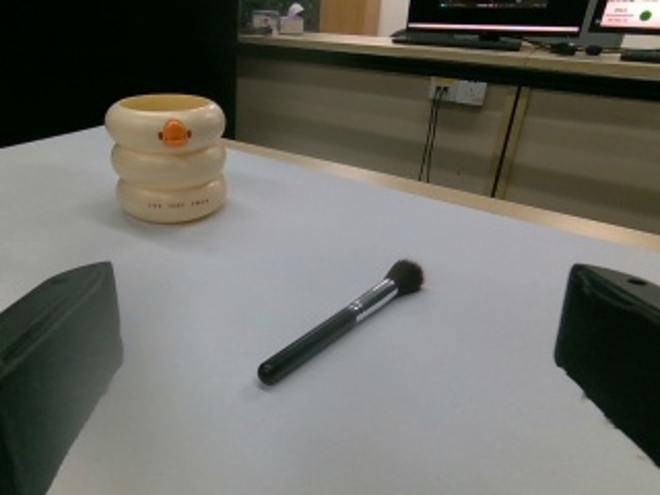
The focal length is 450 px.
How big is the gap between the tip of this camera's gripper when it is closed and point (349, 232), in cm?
29.2

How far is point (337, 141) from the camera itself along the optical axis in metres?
1.708

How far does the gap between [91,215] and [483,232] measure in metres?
0.361

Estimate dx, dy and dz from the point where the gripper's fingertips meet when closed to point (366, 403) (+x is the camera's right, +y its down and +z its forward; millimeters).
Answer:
(18, 73, 117)

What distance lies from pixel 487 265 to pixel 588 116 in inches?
48.60

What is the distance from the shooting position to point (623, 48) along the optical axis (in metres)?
1.547

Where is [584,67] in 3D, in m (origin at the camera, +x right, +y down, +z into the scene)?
(0.544, -0.388, 0.998)

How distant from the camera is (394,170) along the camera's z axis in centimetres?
165.1

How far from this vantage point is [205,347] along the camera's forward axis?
25.6cm

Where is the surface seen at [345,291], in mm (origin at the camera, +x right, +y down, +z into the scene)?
(10, 31, 319)

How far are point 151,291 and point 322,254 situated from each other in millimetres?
135

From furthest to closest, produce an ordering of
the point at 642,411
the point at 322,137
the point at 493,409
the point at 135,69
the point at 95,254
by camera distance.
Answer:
the point at 322,137 → the point at 135,69 → the point at 95,254 → the point at 493,409 → the point at 642,411

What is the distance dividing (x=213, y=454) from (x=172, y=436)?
2.3 centimetres

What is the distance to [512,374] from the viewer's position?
25.7 cm

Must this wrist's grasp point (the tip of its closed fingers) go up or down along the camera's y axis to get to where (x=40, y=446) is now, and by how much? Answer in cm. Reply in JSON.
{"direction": "down", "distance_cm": 2.2}

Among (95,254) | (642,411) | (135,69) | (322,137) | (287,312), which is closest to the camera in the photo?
(642,411)

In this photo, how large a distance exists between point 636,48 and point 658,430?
1900 millimetres

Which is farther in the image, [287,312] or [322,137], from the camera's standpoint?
[322,137]

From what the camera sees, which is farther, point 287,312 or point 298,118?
point 298,118

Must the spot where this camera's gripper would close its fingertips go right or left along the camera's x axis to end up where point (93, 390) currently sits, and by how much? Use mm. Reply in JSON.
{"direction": "left", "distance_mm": 41}

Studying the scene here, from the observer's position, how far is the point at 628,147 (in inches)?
52.88

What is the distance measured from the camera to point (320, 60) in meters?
1.265

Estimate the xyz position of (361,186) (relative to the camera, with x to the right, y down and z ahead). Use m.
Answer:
(0.035, -0.068, 0.507)

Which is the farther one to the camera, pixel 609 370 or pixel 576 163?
pixel 576 163

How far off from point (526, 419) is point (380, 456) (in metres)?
0.080

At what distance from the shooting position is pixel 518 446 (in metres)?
0.214

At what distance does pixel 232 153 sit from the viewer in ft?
1.926
